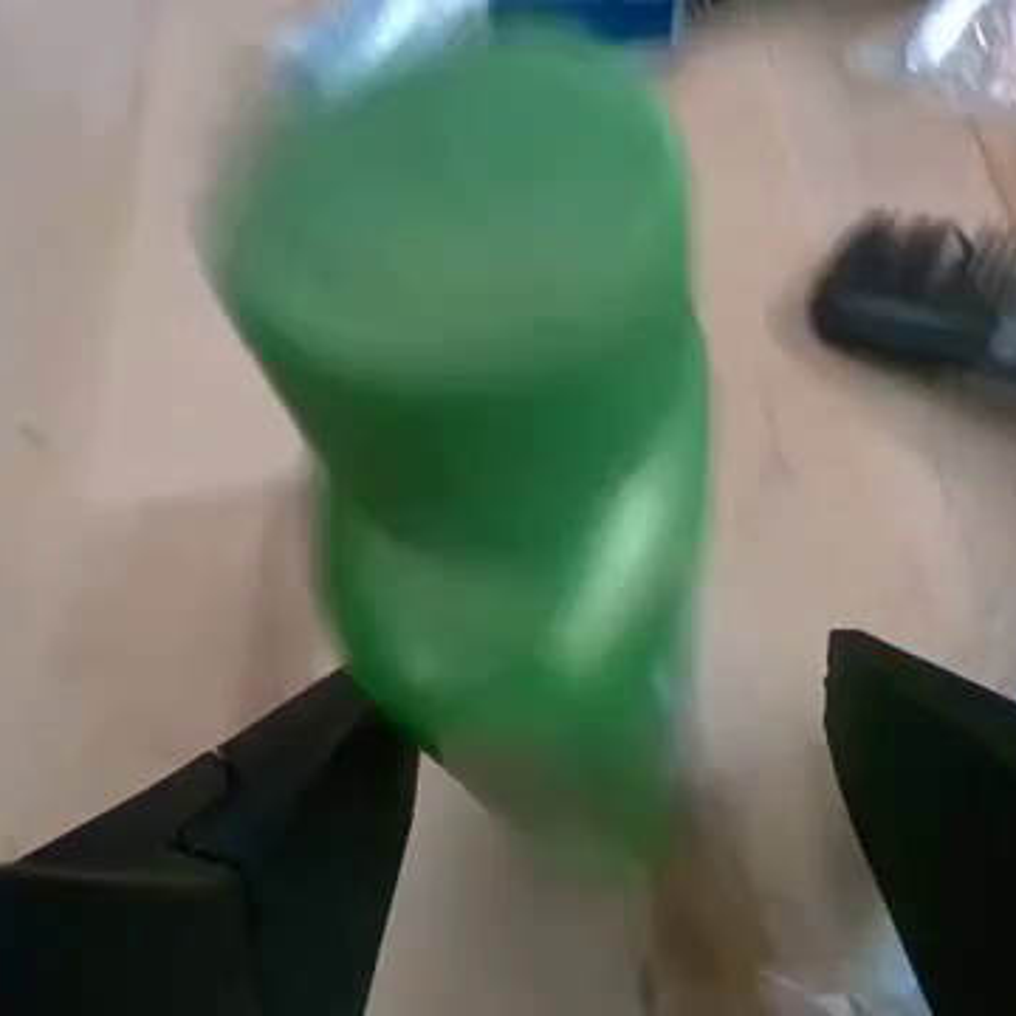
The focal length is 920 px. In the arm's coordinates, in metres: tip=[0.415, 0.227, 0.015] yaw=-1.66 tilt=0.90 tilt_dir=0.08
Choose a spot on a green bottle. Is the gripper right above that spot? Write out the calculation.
Green bottle: at (450, 263)
Where the gripper would land: (642, 668)
Gap right in the picture: about -0.004 m
Gap up in the picture: about 0.001 m
Picture right, in the arm's axes = (cos(yaw), sin(yaw)) = (cos(-1.66), sin(-1.66)) = (-0.089, -0.996)
Picture up, in the arm's axes = (-sin(yaw), cos(yaw)) = (0.996, -0.089)
Move = gap right * picture right + gap up * picture up = -0.004 * (-0.089, -0.996) + 0.001 * (0.996, -0.089) = (0.001, 0.004) m
New position = tip + move = (0.415, 0.227) + (0.001, 0.004) = (0.416, 0.231) m
Distance to move = sqrt(0.001^2 + 0.004^2) = 0.004 m
Lined up (within 0.02 m)? 0.004 < 0.02, so yes
